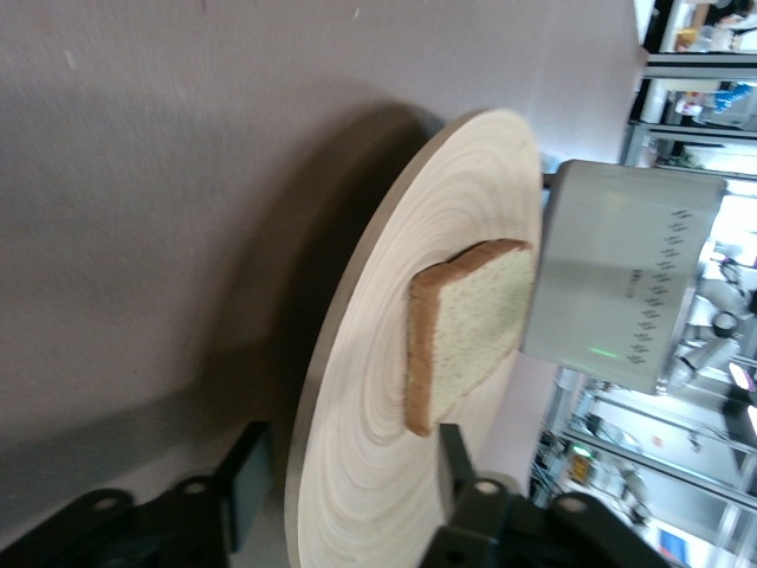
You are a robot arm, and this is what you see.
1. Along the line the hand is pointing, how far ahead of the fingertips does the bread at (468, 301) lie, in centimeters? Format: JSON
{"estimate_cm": 10.3}
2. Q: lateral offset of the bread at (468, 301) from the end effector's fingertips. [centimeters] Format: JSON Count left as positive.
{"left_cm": -6.0}
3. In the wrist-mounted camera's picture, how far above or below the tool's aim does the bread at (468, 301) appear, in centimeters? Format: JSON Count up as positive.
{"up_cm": 4.7}
